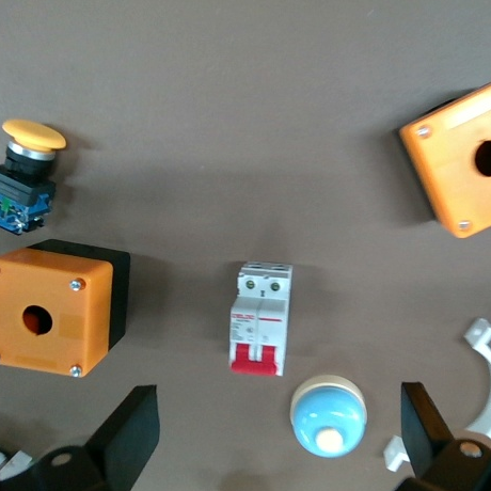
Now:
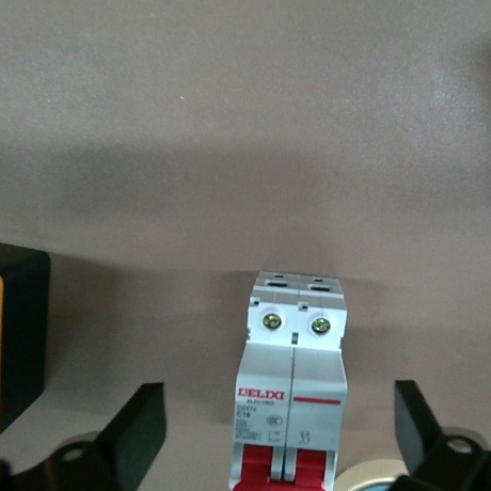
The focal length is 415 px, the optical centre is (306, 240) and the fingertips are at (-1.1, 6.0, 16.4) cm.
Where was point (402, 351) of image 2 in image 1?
[333, 307]
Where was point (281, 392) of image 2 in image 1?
[253, 315]
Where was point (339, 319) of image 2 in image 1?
[285, 283]
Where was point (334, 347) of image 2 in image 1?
[282, 298]
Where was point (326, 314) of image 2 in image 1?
[278, 280]
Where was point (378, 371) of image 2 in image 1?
[319, 319]
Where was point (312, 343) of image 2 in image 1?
[271, 295]
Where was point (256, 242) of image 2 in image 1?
[245, 244]
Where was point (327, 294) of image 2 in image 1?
[281, 271]
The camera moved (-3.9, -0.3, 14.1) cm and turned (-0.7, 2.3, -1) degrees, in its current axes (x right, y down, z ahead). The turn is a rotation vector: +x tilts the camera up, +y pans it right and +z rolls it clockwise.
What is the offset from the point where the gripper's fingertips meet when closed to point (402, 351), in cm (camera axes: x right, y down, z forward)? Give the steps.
Same point in image 1: (333, 307)
Lens distortion: small
Corrected for the turn = (333, 307) rotated by (0.7, -2.3, 1) degrees = (315, 302)
Parallax in x = 315 - 402 = -87 px
Pixels from centre = 315 - 306 = 9 px
Depth = (focal length · move right - pixels from centre · move ahead) / parallax = (415 · (-3.9) - 9 · 14.1) / (-87) = (-1618.5 - 126.9) / (-87) = -1745.4 / (-87) = 20.1 cm
Right of the camera = (x - centre x) · depth / focal length = (402 - 306) · 20.1 / 415 = 4.6 cm
Down from the camera = (y - centre y) · depth / focal length = (351 - 240) · 20.1 / 415 = 5.4 cm
Offset = (right, down, depth) - fingertips = (4.6, 5.4, 20.1) - (-1.1, 6.0, 16.4) = (5.7, -0.6, 3.7) cm
Would closing now pinch that exact spot? no
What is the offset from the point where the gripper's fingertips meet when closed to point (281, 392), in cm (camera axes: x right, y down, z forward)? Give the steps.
Same point in image 1: (253, 315)
Lens distortion: small
Corrected for the turn = (253, 315) rotated by (0.7, -2.3, 1) degrees = (235, 309)
Parallax in y = 309 - 392 = -83 px
Pixels from centre = 309 - 240 = 69 px
Depth = (focal length · move down - pixels from centre · move ahead) / parallax = (415 · (-0.3) - 69 · 14.1) / (-83) = (-124.5 - 972.9) / (-83) = -1097.4 / (-83) = 13.2 cm
Right of the camera = (x - centre x) · depth / focal length = (281 - 306) · 13.2 / 415 = -0.8 cm
Down from the camera = (y - centre y) · depth / focal length = (392 - 240) · 13.2 / 415 = 4.8 cm
Offset = (right, down, depth) - fingertips = (-0.8, 4.8, 13.2) - (-1.1, 6.0, 16.4) = (0.3, -1.2, -3.2) cm
Would closing now pinch that exact spot? maybe
